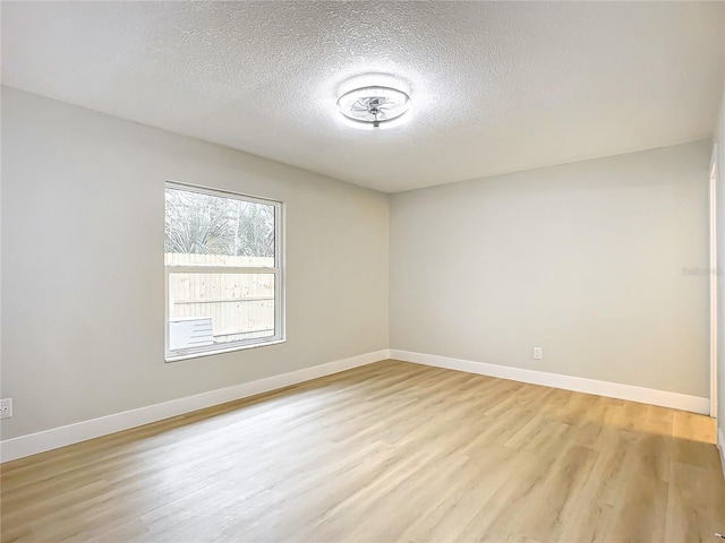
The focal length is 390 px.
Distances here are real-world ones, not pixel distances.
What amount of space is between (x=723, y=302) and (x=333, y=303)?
365 cm

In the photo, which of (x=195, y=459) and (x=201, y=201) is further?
(x=201, y=201)

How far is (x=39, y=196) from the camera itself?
273 centimetres

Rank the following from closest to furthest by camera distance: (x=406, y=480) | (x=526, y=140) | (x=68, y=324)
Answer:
(x=406, y=480), (x=68, y=324), (x=526, y=140)

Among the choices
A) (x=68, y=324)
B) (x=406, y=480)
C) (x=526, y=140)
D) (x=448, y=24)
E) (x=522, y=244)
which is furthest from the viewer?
(x=522, y=244)

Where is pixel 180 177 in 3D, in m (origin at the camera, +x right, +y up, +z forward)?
(-1.62, 0.84, 3.51)

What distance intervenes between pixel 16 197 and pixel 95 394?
1494mm

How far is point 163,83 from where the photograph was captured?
8.36ft

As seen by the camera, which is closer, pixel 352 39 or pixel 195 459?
pixel 352 39

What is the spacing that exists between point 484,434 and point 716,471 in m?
1.39

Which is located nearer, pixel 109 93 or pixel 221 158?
pixel 109 93

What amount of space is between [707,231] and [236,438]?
14.4ft

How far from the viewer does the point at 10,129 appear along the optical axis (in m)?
2.62

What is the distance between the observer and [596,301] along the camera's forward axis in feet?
13.6

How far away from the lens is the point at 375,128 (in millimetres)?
3131

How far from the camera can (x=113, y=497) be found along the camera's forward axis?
2.15 m

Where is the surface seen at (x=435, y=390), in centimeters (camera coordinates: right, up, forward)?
(78, -127, 420)

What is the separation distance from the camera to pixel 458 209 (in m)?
5.21

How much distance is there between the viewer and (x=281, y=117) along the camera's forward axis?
10.1 ft

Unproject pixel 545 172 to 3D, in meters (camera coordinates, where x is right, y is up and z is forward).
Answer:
(2.09, 1.13, 4.49)

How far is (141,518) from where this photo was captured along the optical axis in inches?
77.3

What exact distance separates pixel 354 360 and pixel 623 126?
3.86m

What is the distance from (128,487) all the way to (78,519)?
31 cm
